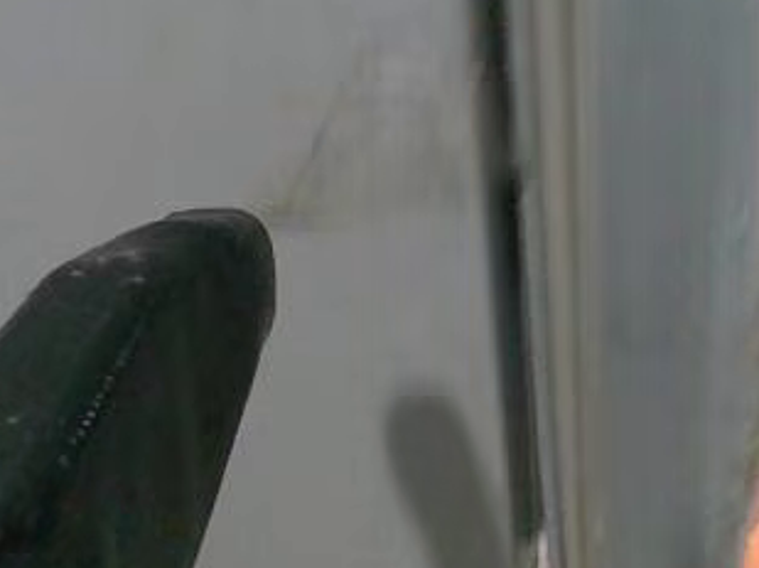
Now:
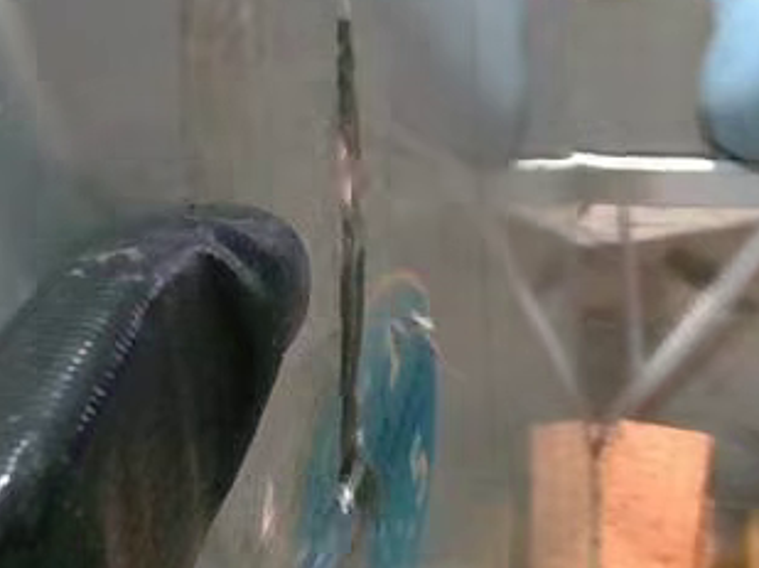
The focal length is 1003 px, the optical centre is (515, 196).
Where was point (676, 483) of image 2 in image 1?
out of view
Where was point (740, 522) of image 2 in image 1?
out of view
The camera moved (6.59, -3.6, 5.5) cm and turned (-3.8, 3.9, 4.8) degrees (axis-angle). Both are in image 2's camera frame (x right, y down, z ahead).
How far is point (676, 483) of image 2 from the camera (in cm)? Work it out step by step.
In image 1: out of view, so can't triangulate
Estimated depth ≈ 83.9 cm
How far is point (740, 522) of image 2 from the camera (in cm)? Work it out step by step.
In image 1: out of view, so can't triangulate
Estimated depth ≈ 102.4 cm
